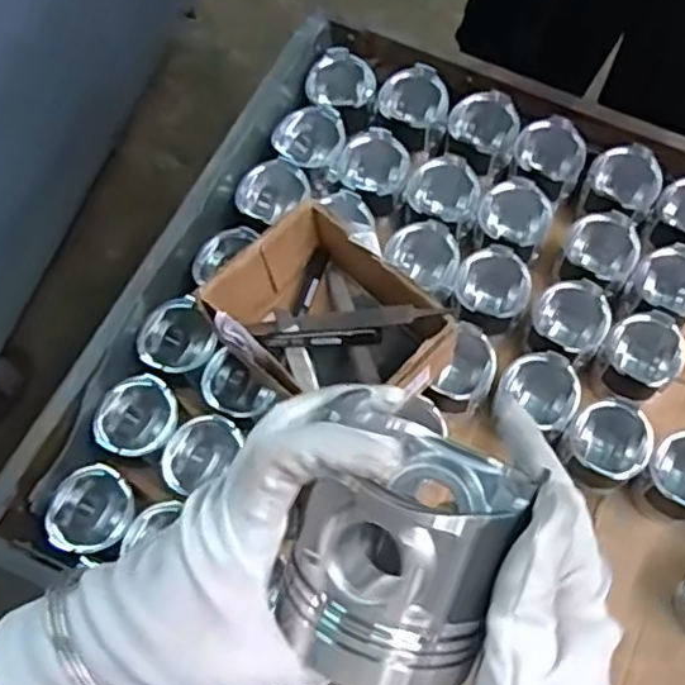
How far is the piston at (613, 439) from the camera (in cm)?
78.9
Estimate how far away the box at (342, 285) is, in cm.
73.5
